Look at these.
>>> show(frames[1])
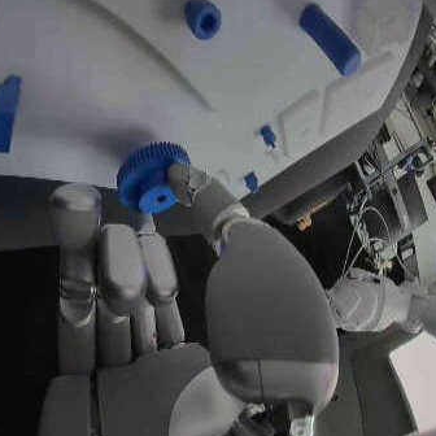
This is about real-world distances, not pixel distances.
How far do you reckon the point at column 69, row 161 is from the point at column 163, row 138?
7.6 centimetres

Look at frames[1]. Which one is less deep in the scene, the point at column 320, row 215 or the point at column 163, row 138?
the point at column 163, row 138

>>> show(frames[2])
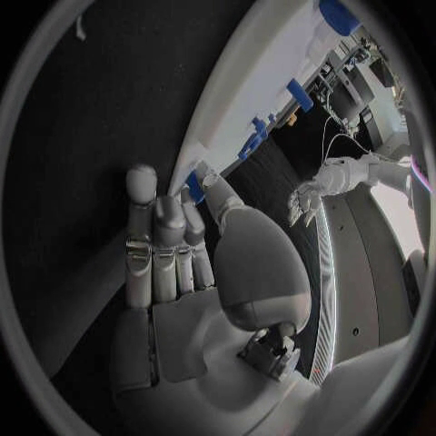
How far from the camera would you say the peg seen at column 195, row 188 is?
12.4 centimetres

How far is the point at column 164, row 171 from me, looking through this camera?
9.4 centimetres

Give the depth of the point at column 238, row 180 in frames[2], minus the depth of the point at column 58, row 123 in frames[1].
97.6 centimetres

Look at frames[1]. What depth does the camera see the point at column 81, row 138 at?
9.1 centimetres

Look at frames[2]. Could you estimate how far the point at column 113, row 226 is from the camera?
8.0 centimetres

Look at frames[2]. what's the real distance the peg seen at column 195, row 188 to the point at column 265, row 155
180.0 centimetres

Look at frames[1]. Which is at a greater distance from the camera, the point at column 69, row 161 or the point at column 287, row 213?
the point at column 287, row 213

